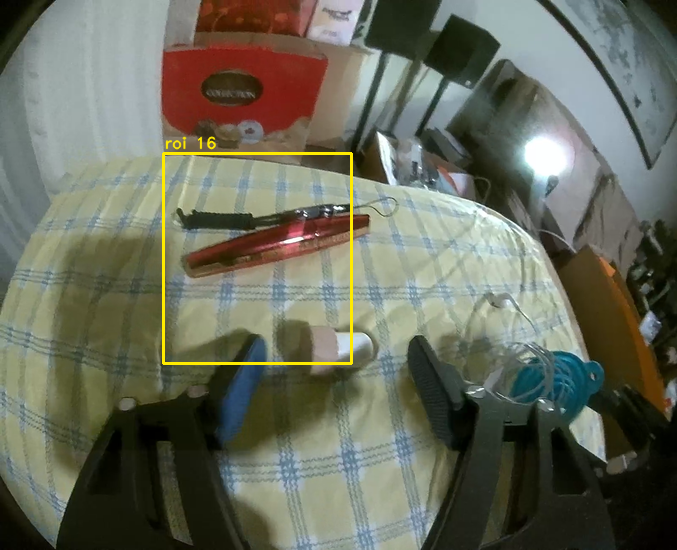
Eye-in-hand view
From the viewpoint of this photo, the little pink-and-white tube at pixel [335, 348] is 0.12 m away.
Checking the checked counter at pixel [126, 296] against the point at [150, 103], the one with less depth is the checked counter at pixel [126, 296].
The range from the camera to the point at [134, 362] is 0.09 m.
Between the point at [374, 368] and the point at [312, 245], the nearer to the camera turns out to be the point at [374, 368].
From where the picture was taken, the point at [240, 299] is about 0.13 m away.
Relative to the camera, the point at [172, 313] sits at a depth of 0.11 m.
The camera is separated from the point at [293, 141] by 0.47 m.
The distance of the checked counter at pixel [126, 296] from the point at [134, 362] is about 0.04 m.
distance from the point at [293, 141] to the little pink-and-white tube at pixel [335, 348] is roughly 0.47 m
